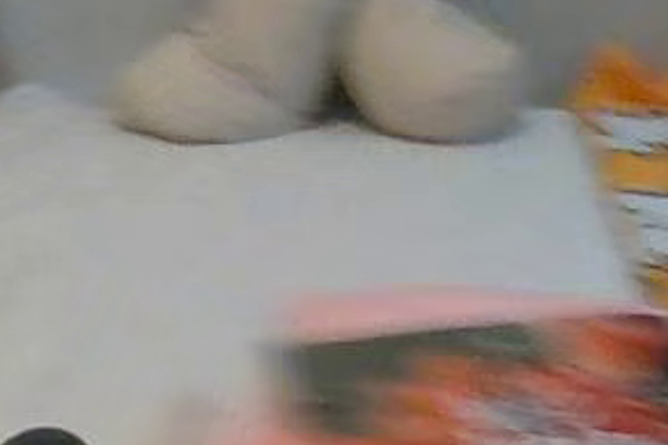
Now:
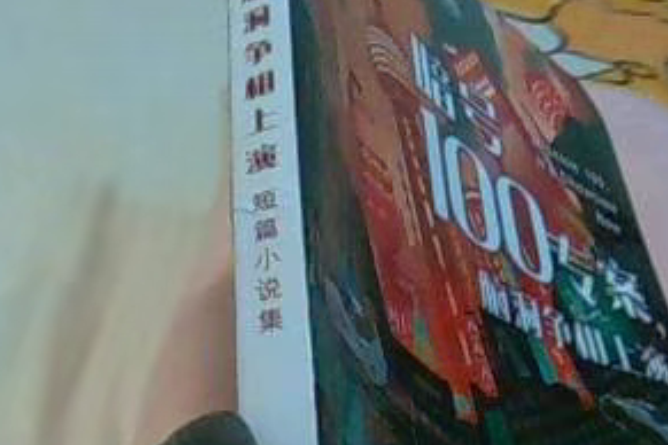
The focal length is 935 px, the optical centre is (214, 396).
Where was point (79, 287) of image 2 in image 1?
out of view
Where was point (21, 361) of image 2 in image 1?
out of view
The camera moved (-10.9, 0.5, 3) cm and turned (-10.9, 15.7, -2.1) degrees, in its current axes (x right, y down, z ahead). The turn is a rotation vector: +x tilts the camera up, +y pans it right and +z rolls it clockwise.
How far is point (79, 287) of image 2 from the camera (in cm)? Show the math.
Match in image 1: out of view, so can't triangulate
Estimated depth: about 44.0 cm
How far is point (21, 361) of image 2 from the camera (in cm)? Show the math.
Match in image 1: out of view, so can't triangulate
Estimated depth: about 39.6 cm
